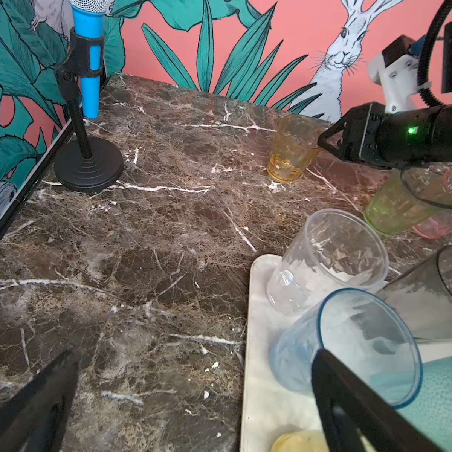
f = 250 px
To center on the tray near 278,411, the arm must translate right.
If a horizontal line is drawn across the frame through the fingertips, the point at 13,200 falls above it.
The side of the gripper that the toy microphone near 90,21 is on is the left.
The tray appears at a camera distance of 28.9 centimetres.
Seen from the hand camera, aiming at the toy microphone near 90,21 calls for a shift up.
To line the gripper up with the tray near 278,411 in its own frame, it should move 10.1 centimetres right and 22.6 centimetres down.
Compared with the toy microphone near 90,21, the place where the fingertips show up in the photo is lower.
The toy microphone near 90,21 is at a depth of 29.9 centimetres.
